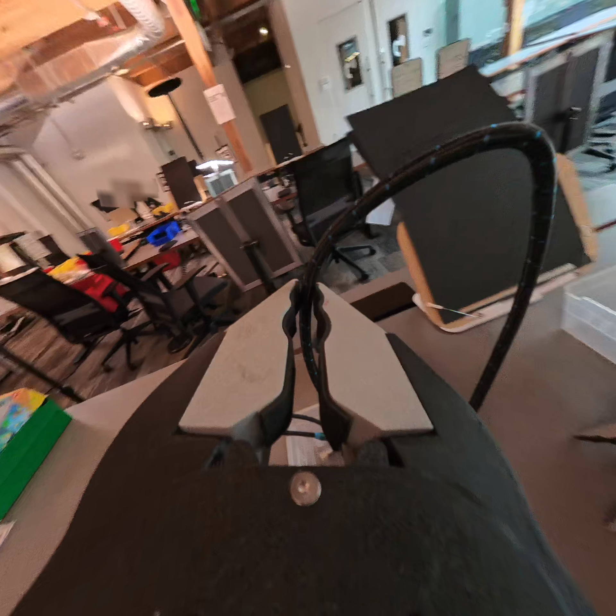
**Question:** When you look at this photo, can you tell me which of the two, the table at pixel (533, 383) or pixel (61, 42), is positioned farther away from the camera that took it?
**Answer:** pixel (61, 42)

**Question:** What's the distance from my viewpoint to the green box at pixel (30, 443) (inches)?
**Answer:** approx. 27.0in

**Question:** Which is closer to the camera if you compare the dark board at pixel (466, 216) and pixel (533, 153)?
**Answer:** pixel (533, 153)

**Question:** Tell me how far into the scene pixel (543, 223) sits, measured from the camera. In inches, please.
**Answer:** approx. 4.1in

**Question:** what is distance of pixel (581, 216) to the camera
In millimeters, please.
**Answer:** approx. 468mm

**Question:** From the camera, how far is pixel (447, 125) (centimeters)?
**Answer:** approx. 49.7cm

